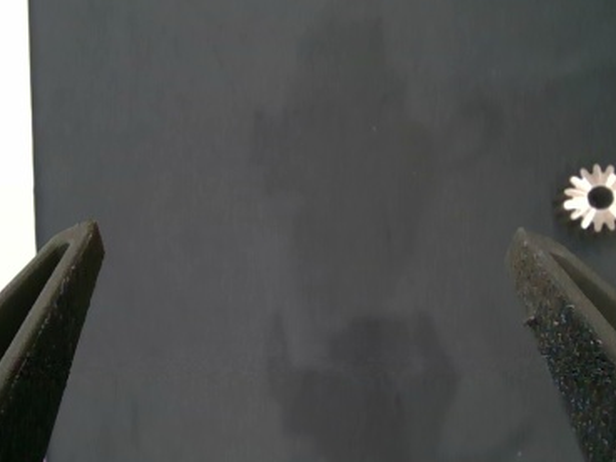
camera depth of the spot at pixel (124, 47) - 44.4 cm
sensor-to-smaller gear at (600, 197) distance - 36.9 cm
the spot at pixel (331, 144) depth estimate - 41.3 cm
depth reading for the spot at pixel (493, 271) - 38.7 cm
